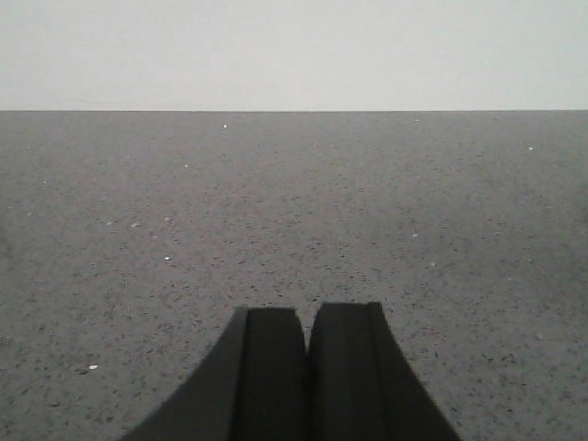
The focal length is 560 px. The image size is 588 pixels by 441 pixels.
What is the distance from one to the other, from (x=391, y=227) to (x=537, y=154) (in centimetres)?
19.7

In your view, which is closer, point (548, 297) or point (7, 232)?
point (548, 297)

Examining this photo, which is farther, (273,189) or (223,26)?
(223,26)

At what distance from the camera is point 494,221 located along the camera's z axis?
386 millimetres

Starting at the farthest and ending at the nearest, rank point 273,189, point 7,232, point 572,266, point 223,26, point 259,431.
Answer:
point 223,26
point 273,189
point 7,232
point 572,266
point 259,431

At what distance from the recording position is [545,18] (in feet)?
1.865

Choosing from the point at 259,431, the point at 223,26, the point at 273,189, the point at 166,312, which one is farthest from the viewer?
the point at 223,26

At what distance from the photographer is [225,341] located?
98mm

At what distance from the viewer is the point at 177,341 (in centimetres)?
27.6

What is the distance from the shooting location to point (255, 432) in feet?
0.256

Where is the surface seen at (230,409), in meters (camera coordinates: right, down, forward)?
(-0.009, 0.026, 0.079)

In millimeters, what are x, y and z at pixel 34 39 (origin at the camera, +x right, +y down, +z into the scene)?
(-271, -190, 599)

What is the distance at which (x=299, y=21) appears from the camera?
579mm

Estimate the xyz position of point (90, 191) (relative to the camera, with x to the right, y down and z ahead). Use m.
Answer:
(-0.153, -0.022, 0.433)

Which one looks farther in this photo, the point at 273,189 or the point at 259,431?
the point at 273,189

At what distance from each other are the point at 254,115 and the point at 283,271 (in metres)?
0.309

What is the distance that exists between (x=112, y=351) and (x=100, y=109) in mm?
424

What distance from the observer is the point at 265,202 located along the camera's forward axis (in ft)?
1.351

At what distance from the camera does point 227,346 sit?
9.6 cm

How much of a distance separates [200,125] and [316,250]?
279 millimetres

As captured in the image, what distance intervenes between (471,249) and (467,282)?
1.54 inches

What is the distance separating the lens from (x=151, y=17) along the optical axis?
0.585m

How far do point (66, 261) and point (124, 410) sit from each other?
5.38 inches
